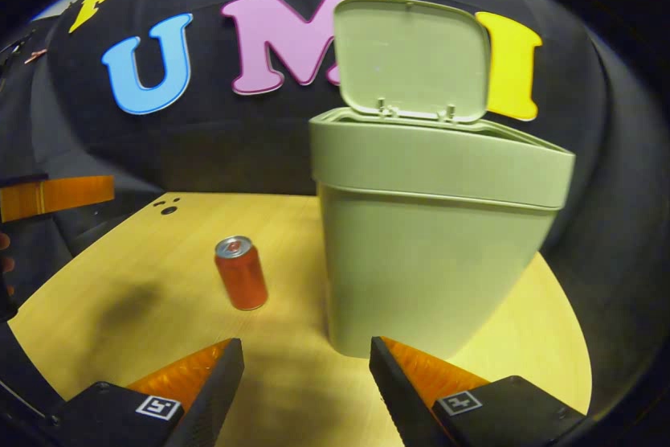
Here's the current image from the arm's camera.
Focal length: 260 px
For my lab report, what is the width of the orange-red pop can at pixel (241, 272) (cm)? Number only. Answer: 6.0
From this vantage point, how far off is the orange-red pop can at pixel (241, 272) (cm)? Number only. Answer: 33.8
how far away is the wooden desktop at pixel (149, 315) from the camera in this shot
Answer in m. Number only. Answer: 0.371
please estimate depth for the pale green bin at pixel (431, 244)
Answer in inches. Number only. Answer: 6.4
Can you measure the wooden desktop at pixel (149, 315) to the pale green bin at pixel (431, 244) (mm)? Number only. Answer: 440
